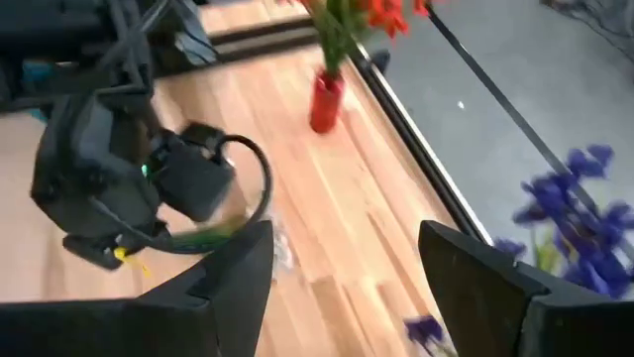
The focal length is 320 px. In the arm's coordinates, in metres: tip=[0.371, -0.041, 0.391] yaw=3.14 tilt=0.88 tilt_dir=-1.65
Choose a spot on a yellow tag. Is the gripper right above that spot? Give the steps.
Yellow tag: pixel (120, 251)
Spot straight below the gripper: (306, 329)
Offset right in the image: about -0.168 m
Offset up in the image: about 0.041 m
Image right, in the arm's axes = (cos(yaw), sin(yaw)) = (cos(3.14), sin(3.14)) = (-1.000, 0.002)
Image up, in the arm's axes = (-sin(yaw), cos(yaw)) = (-0.002, -1.000)
Move = offset right * image right + offset up * image up = -0.168 * (-1.000, 0.002) + 0.041 * (-0.002, -1.000) = (0.168, -0.041) m
Target = tip + move = (0.371, -0.041) + (0.168, -0.041) = (0.539, -0.082) m
Distance to move = sqrt(0.168^2 + (-0.041)^2) = 0.173 m
Lined up (within 0.02 m)? 0.173 >= 0.02, so no
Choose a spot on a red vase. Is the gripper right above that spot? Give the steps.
Red vase: pixel (329, 85)
Spot straight below the gripper: (306, 329)
Offset right in the image: about 0.022 m
Offset up in the image: about 0.350 m
Image right, in the arm's axes = (cos(yaw), sin(yaw)) = (cos(3.14), sin(3.14)) = (-1.000, 0.002)
Image up, in the arm's axes = (-sin(yaw), cos(yaw)) = (-0.002, -1.000)
Move = offset right * image right + offset up * image up = 0.022 * (-1.000, 0.002) + 0.350 * (-0.002, -1.000) = (-0.023, -0.350) m
Target = tip + move = (0.371, -0.041) + (-0.023, -0.350) = (0.348, -0.391) m
Distance to move = sqrt((-0.023)^2 + (-0.350)^2) = 0.351 m
Lined up (within 0.02 m)? 0.351 >= 0.02, so no
